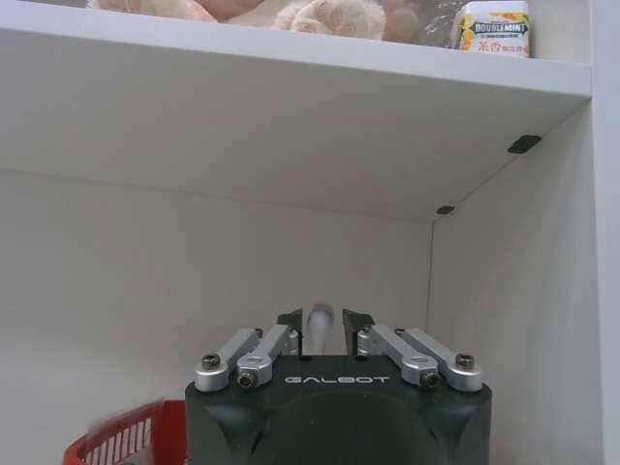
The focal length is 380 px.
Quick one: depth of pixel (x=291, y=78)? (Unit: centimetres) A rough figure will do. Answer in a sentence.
The range from the camera to pixel (x=291, y=78) is 20 centimetres.

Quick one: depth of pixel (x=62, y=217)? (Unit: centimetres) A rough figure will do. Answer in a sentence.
The range from the camera to pixel (x=62, y=217) is 41 centimetres.

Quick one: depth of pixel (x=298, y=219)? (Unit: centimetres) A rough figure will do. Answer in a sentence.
The range from the camera to pixel (x=298, y=219) is 41 centimetres.

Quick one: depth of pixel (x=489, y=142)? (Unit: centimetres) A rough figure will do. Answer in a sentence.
The range from the camera to pixel (x=489, y=142) is 23 centimetres.

